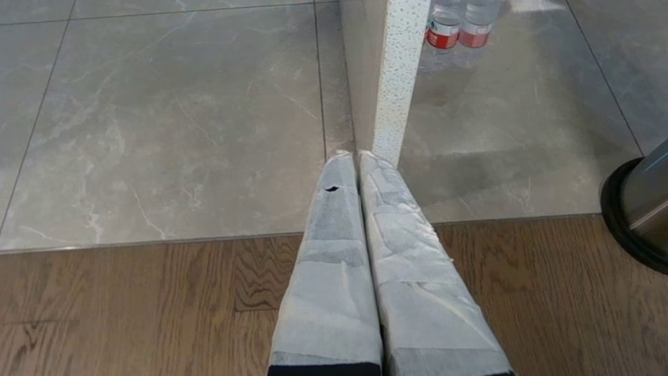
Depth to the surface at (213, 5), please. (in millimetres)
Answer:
Roughly 1117 millimetres from the viewpoint.
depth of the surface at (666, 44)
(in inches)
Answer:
Somewhere near 40.9 inches.
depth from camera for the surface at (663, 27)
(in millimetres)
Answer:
It's 1066 millimetres away.
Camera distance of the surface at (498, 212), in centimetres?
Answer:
Its depth is about 83.3 centimetres.
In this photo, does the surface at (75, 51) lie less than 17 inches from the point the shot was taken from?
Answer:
nope
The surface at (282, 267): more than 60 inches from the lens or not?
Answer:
nope
